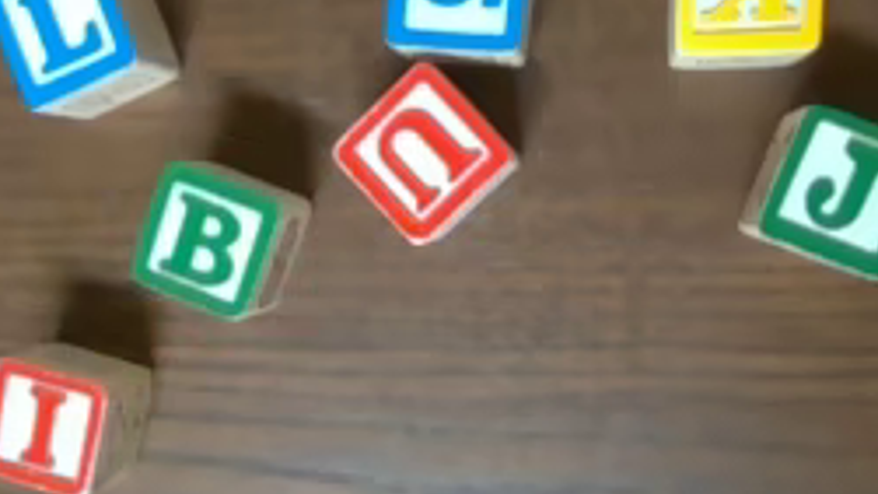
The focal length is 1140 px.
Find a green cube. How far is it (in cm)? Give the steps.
Position in the image: (844, 176)
Edges: (815, 257), (866, 119)
Size in pixels = sqrt((866 - 815)**2 + (257 - 119)**2) = 147 px
Actual size ~ 3.1 cm
Distance = focal length * actual size / size in pixels = 1140 * 3.1 / 147 = 24.0 cm
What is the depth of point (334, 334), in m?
0.29
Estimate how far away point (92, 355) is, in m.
0.30
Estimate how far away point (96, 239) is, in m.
0.30
